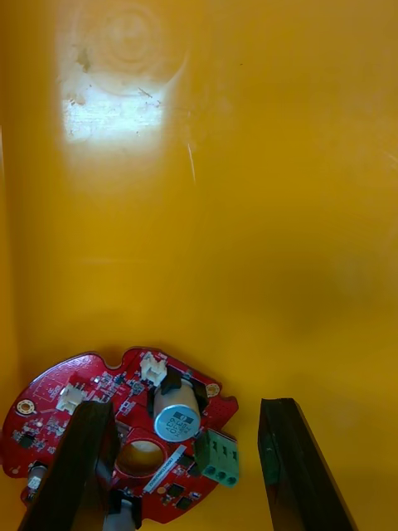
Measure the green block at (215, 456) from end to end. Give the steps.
Actual size ≈ 1.8 cm
Edge pixels: (194, 446), (238, 467)
Size in pixels = √((238 − 194)² + (467 − 446)²) = 49 px
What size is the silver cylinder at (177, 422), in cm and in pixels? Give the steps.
Actual size ≈ 1.7 cm
Edge pixels: (177, 389), (177, 441)
Size in pixels = 441 − 389 = 52 px
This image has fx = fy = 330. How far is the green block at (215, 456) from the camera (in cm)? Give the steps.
Distance from the camera = focal length × actual size ÷ size in pixels = 330 × 1.8 ÷ 49 = 12.1 cm
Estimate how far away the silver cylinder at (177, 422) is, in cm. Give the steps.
Distance from the camera = focal length × actual size ÷ size in pixels = 330 × 1.7 ÷ 52 = 10.8 cm
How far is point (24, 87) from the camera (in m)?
0.11
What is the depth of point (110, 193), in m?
0.12
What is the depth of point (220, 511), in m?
0.14
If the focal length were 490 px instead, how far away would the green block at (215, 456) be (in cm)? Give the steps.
Distance from the camera = focal length × actual size ÷ size in pixels = 490 × 1.8 ÷ 49 = 18.0 cm
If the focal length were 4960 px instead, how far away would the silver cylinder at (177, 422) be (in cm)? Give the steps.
Distance from the camera = focal length × actual size ÷ size in pixels = 4960 × 1.7 ÷ 52 = 162.2 cm
